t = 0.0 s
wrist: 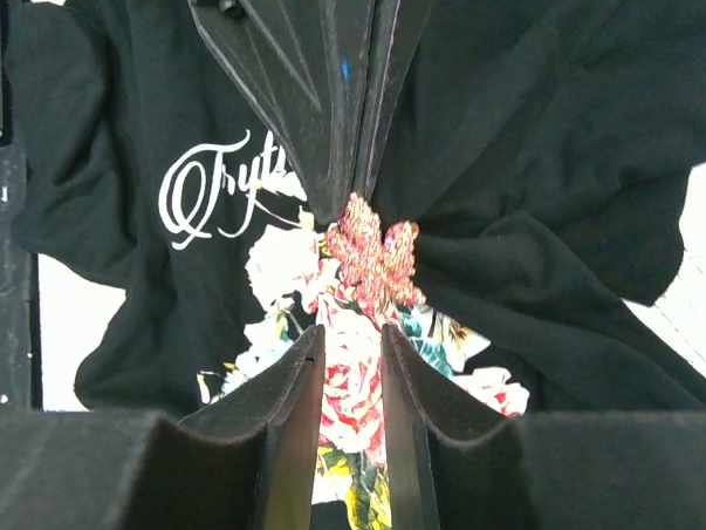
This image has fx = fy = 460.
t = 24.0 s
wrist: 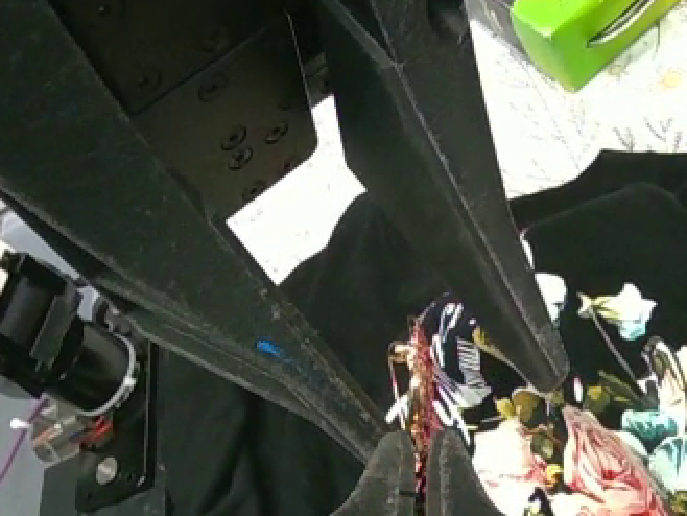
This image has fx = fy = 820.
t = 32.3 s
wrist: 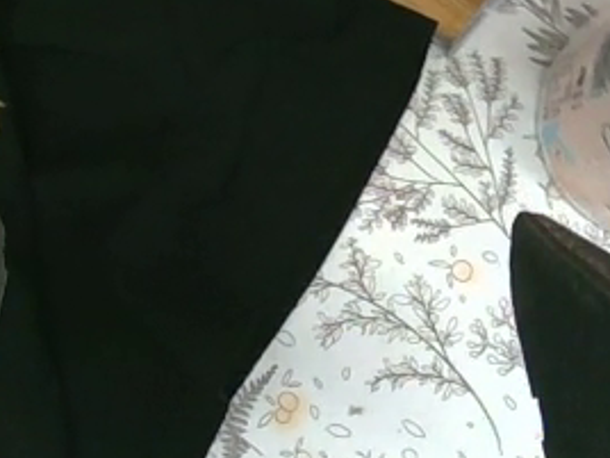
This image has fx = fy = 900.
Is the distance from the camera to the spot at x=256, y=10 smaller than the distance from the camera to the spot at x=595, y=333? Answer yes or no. No.
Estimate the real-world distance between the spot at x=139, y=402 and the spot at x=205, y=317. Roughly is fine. Roughly 44mm.
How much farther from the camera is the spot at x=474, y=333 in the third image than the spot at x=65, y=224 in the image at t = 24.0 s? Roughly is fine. 274mm.
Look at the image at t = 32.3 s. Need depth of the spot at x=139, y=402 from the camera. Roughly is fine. Roughly 380mm.
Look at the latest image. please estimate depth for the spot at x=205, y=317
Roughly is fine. Roughly 380mm.
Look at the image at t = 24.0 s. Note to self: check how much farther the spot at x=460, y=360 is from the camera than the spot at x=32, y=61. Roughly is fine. Roughly 287mm.
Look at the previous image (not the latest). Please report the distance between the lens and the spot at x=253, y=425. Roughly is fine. Roughly 517mm.
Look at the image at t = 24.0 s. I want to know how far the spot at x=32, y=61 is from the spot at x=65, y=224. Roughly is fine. Roughly 24mm.
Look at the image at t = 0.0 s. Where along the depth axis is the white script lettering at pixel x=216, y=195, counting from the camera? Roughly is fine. Roughly 286mm.
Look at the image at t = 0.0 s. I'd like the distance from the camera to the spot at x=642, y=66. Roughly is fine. Roughly 244mm.
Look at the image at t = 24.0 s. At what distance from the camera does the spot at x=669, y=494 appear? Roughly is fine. Roughly 294mm.
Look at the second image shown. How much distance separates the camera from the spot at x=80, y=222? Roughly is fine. Roughly 124mm.
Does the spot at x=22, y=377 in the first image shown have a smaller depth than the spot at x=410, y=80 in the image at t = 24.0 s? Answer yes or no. No.
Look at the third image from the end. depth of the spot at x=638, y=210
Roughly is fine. Roughly 235mm.
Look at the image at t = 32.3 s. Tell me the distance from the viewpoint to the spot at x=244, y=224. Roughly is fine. Roughly 383mm.
